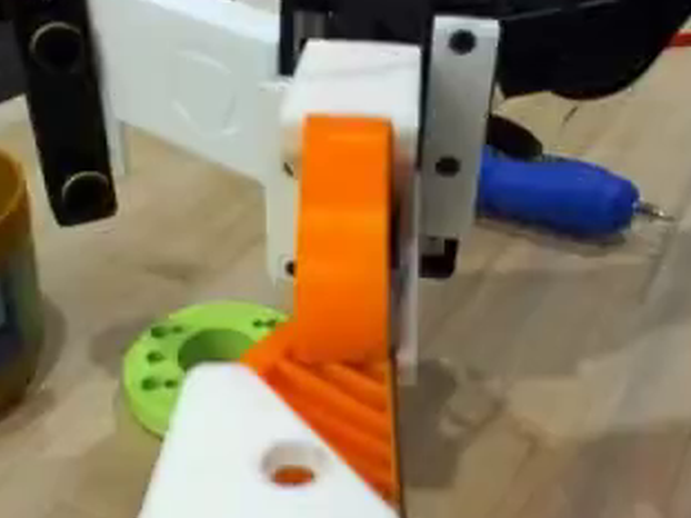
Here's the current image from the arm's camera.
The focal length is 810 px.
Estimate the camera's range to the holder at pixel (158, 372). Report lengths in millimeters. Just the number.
388
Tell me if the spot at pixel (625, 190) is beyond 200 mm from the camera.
yep
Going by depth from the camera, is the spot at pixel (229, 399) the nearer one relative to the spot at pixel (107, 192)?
yep
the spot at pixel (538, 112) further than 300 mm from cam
yep
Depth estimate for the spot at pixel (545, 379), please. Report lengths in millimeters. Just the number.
410
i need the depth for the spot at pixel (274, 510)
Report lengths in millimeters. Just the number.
105
